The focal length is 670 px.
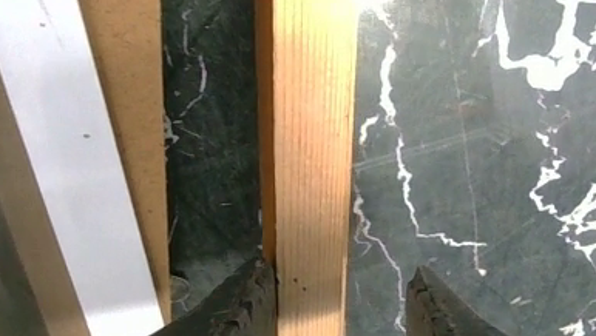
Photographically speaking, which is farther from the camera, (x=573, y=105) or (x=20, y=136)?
(x=573, y=105)

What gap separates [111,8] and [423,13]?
0.208 ft

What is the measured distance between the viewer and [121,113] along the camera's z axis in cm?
12.5

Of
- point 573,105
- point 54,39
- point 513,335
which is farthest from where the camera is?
point 513,335

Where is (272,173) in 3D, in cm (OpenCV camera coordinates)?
(-0.4, 0.1, 12.8)

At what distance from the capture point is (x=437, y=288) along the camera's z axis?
119mm

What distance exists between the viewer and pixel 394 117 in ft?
0.498

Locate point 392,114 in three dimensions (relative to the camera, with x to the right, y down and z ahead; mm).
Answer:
(22, -12, 151)

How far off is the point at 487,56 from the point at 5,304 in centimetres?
11.6

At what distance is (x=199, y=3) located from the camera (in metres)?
0.129

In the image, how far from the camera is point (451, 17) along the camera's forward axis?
0.143 m

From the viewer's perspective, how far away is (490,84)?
153 millimetres

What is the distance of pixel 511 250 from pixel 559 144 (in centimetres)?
3.3

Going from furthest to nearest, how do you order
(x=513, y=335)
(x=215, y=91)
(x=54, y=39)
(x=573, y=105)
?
(x=513, y=335), (x=573, y=105), (x=215, y=91), (x=54, y=39)

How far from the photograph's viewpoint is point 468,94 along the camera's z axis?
6.03 inches

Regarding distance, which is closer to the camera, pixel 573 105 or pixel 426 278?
pixel 426 278

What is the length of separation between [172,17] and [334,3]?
33 millimetres

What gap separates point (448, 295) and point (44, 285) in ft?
0.268

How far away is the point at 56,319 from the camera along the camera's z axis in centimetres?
14.4

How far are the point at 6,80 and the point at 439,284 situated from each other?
0.085m

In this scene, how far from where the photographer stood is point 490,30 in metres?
0.146

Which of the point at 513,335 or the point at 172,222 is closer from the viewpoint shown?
the point at 172,222

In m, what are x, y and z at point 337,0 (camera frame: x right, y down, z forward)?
(0.007, -0.028, 0.115)
